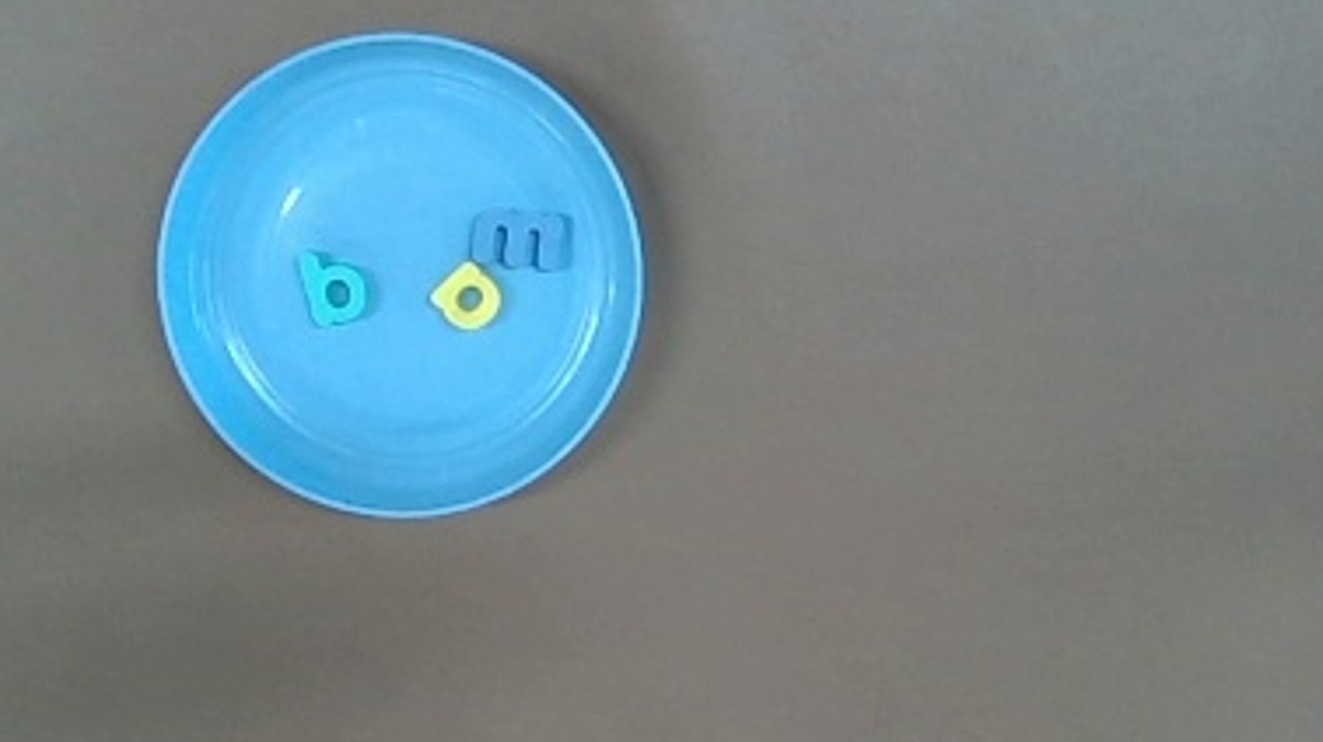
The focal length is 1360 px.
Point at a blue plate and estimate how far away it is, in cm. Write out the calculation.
Position in the image: (369, 169)
Edges: (159, 276), (642, 276)
Span in the image = 642 - 159 = 483 px
True span ~ 19.8 cm
Depth = focal length * true span / span in the image = 1360 * 19.8 / 483 = 55.8 cm
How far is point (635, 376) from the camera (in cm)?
57.9
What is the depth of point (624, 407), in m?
0.580
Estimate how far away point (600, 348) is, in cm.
56.5
